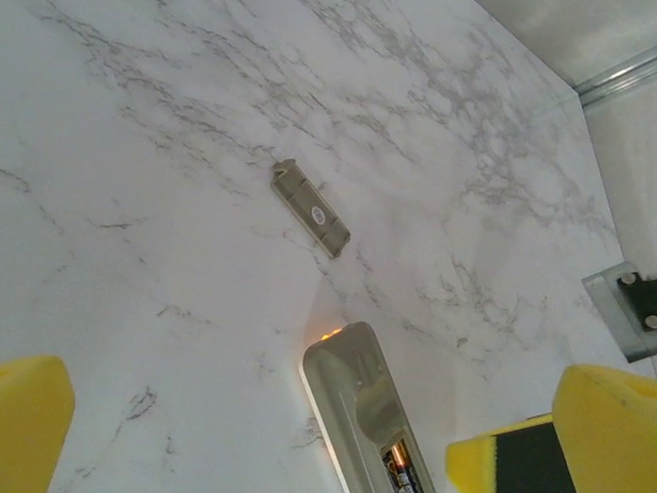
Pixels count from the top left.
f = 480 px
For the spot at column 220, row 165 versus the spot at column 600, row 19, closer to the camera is the spot at column 220, row 165.
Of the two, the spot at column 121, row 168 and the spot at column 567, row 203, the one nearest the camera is the spot at column 121, row 168.
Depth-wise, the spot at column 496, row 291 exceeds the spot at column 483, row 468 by 8 in.
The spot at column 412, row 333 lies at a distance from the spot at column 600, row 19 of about 23 in.
